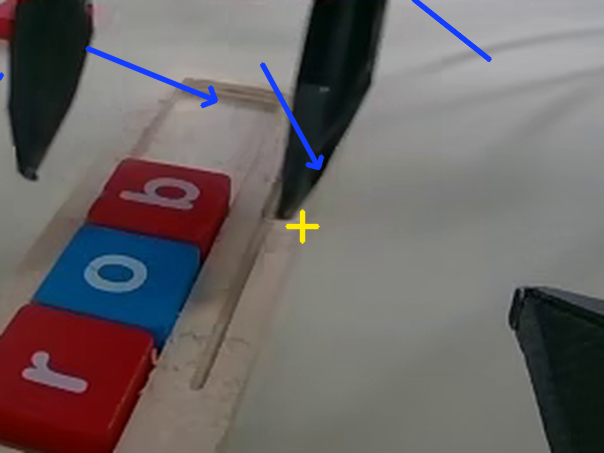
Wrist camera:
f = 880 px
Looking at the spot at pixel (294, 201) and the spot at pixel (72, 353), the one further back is the spot at pixel (294, 201).
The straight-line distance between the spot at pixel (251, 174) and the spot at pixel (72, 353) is 99 millimeters.
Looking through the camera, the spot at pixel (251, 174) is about 270 millimeters away.
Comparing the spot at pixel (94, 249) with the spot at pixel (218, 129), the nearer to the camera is the spot at pixel (94, 249).
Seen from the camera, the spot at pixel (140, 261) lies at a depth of 218 millimeters.
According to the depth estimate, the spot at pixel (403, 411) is 204 millimeters from the camera.
